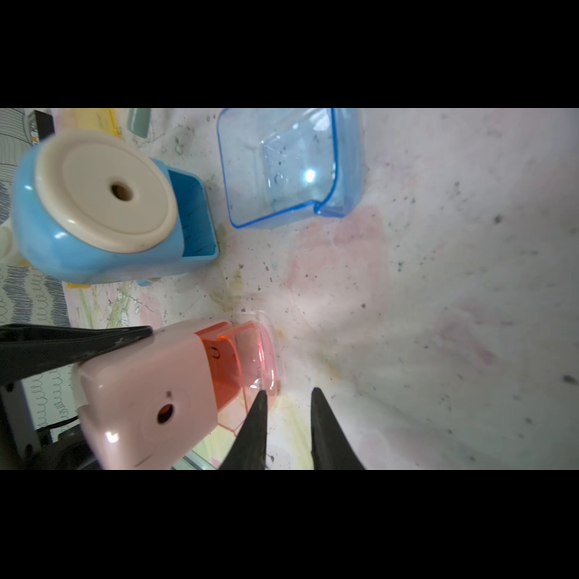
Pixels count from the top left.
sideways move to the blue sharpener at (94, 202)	left: 0.078 m
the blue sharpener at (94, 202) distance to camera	0.081 m
